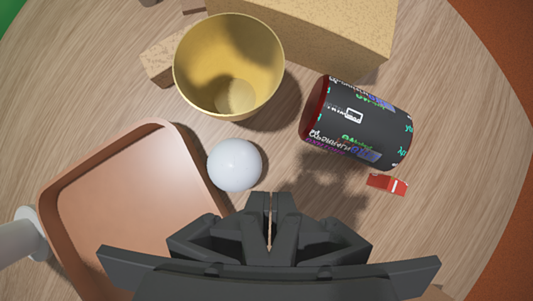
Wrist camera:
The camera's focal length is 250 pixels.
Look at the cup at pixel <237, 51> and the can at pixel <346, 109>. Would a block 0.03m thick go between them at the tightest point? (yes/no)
Yes.
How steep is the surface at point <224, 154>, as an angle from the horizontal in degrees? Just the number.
29
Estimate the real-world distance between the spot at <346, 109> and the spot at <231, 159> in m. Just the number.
0.11
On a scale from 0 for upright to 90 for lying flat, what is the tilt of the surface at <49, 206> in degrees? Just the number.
0
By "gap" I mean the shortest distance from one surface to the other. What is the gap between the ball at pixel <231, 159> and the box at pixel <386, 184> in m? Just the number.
0.13
